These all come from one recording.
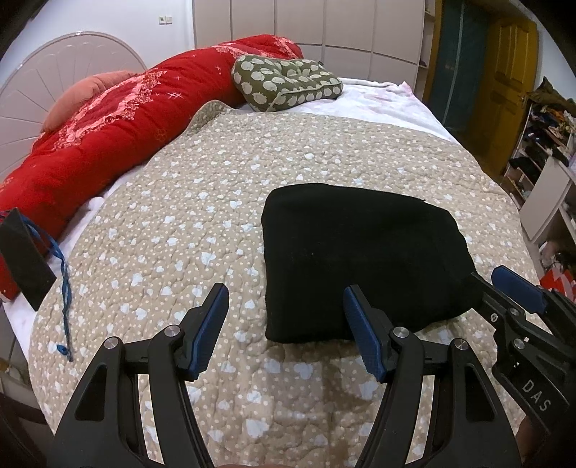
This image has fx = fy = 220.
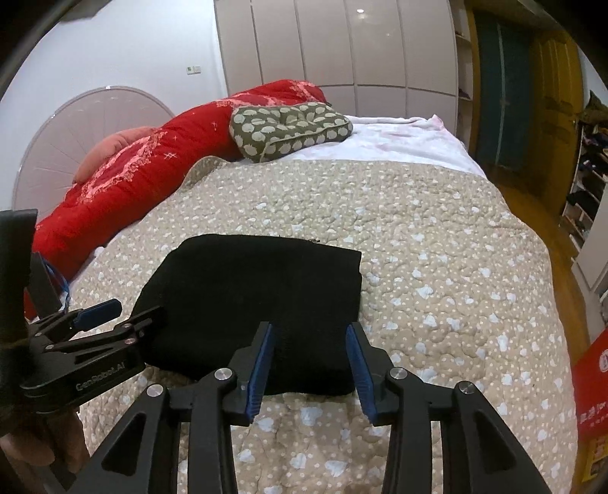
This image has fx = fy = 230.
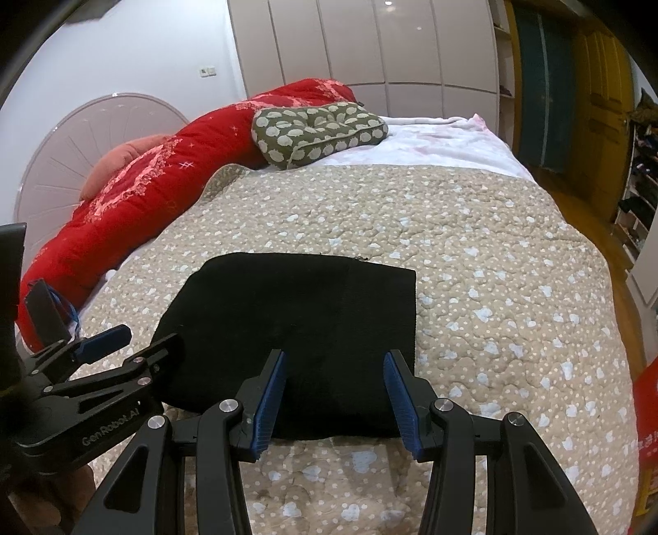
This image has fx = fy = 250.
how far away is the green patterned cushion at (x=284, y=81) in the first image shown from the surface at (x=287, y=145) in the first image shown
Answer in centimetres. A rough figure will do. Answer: 30 centimetres
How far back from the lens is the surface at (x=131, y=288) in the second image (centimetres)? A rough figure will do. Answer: 28 centimetres
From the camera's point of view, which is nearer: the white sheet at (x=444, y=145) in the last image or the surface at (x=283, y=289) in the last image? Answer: the surface at (x=283, y=289) in the last image
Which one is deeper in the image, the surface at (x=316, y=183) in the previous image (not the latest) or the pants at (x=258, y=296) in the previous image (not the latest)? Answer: the surface at (x=316, y=183) in the previous image (not the latest)
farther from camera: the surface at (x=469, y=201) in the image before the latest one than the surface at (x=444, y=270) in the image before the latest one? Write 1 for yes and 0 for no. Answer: 1
